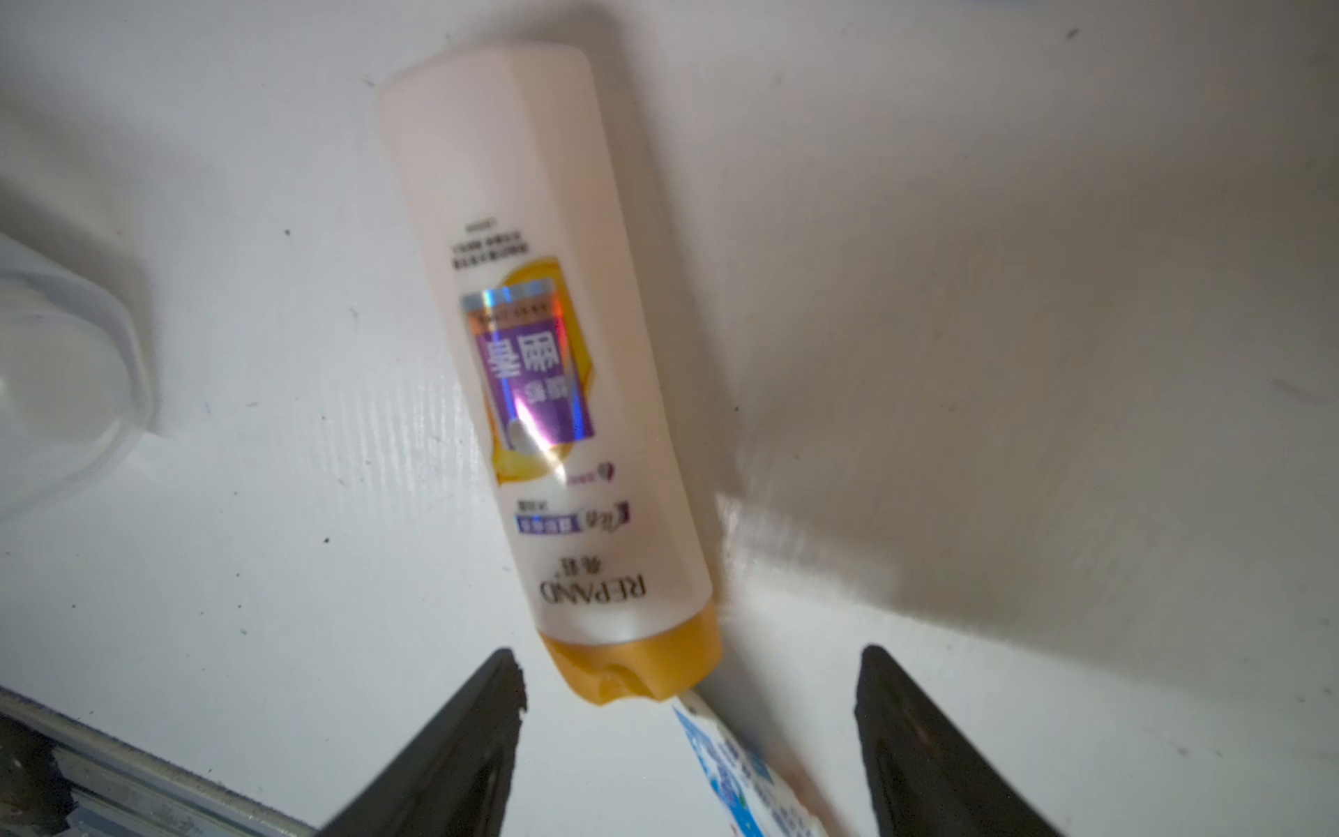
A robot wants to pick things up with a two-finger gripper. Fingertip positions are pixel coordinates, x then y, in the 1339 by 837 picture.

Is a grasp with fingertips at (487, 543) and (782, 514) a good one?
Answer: Yes

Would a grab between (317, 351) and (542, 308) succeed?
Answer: No

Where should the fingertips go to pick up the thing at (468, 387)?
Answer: [[425, 435], [782, 335]]

